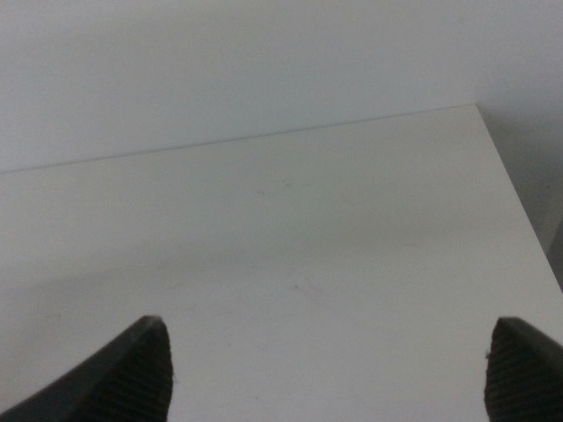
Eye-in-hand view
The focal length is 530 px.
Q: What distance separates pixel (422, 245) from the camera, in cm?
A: about 50.5 cm
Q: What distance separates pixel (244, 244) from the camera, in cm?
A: about 54.0 cm
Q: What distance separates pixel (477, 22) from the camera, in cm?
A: about 55.0 cm
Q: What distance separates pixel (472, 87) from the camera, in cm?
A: about 60.8 cm
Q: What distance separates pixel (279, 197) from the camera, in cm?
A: about 57.5 cm
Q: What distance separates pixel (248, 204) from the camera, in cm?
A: about 57.5 cm
